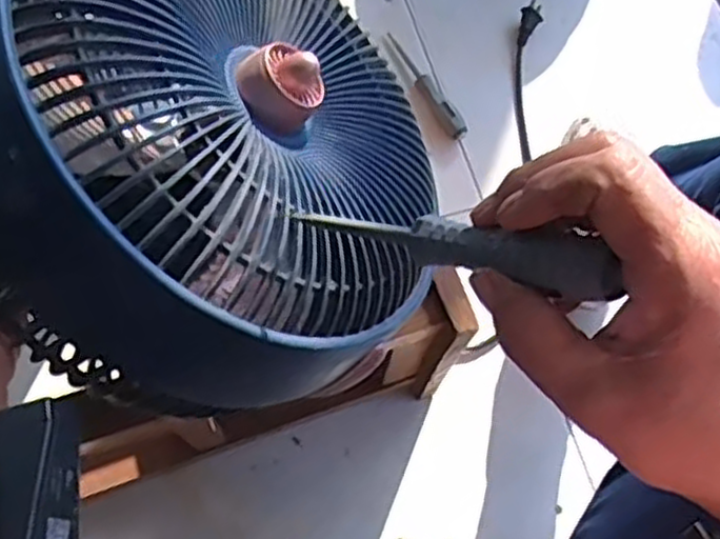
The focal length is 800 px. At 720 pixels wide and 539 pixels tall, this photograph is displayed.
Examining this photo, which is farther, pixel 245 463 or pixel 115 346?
pixel 245 463

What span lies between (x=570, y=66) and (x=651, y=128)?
0.182 m

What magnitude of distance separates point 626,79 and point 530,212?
831 mm

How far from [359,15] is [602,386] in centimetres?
74.2

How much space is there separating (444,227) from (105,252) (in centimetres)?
14.1

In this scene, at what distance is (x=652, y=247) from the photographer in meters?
0.236

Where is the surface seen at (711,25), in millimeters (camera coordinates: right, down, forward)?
(425, -295, 971)

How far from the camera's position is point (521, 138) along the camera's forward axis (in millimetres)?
875

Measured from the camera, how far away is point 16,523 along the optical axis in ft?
0.972

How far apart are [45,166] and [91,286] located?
2.16 inches

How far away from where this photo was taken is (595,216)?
0.804 ft

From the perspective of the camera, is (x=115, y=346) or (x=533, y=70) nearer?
(x=115, y=346)

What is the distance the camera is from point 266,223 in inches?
14.41

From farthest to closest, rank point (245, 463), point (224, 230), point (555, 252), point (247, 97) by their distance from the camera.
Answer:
1. point (245, 463)
2. point (247, 97)
3. point (224, 230)
4. point (555, 252)

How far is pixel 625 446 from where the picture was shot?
26.3cm

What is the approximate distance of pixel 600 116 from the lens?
39.25 inches

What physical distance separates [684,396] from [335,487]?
52.4 centimetres

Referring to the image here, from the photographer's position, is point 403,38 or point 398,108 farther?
point 403,38

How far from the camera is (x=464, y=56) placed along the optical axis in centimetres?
90.2

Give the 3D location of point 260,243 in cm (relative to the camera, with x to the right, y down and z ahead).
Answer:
(-4.5, -1.2, 36.1)

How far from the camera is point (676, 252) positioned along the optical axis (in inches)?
9.24

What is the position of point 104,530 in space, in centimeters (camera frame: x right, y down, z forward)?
(-21.7, 22.1, 68.5)

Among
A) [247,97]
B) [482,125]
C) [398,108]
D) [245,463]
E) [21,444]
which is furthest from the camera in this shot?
[482,125]
